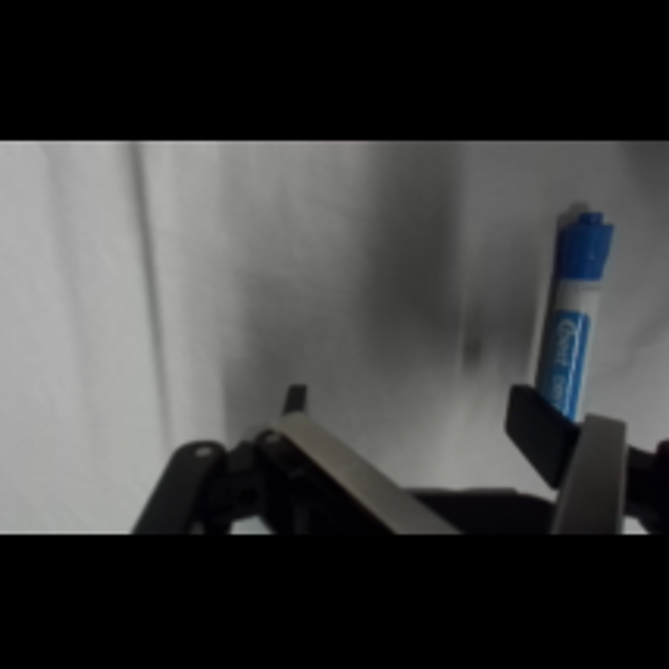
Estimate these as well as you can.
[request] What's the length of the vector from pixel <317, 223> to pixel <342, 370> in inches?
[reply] 2.9
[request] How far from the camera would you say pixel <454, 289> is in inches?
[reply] 7.3
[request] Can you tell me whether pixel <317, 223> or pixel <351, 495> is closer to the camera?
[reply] pixel <351, 495>
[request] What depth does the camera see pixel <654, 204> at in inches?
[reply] 6.9
